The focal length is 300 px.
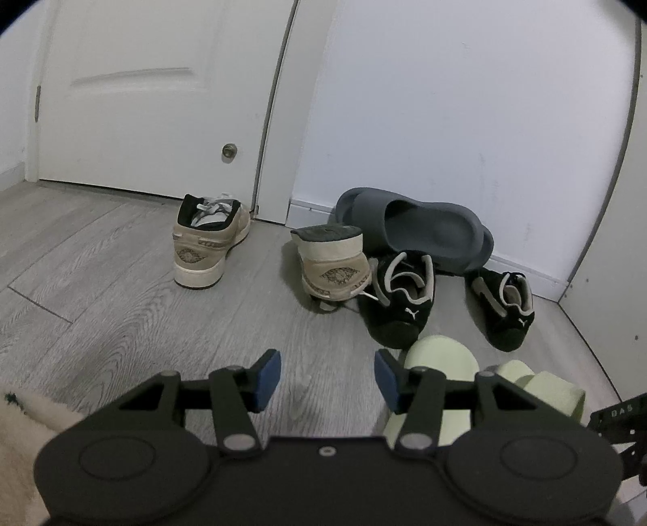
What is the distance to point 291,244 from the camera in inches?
21.64

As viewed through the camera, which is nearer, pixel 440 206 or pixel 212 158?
pixel 440 206

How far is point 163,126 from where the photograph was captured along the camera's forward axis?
1.657 ft

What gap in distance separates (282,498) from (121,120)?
0.771m

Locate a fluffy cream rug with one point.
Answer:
(24,437)

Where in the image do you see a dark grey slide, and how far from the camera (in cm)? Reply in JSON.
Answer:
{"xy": [421, 231], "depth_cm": 47.1}

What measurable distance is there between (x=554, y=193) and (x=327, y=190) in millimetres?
509

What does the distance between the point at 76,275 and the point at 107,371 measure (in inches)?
8.21

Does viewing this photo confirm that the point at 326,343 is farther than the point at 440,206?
No

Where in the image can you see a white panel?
[607,291]

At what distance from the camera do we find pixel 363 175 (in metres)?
0.548

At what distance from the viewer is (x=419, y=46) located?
40.7 centimetres

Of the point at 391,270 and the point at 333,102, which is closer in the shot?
the point at 391,270

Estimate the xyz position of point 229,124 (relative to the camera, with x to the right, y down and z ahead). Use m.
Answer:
(-0.199, -0.301, 0.504)

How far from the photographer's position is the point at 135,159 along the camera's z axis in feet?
1.789

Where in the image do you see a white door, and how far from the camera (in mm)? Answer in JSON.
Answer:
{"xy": [154, 93], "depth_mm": 467}

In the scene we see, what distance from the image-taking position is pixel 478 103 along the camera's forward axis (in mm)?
451

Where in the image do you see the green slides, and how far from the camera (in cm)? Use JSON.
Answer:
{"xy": [441, 360], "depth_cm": 31.7}

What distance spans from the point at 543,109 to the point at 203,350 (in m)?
0.730

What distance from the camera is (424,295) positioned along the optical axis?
373 millimetres

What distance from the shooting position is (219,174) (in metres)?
0.558

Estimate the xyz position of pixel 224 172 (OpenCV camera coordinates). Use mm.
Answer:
(-218, -217, 556)
